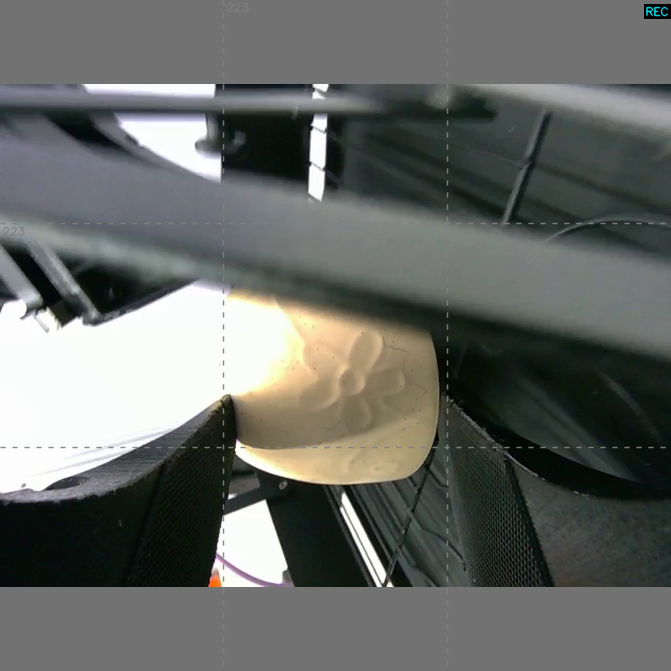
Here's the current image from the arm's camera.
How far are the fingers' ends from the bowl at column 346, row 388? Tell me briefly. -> Around 1.8 centimeters, I'd say.
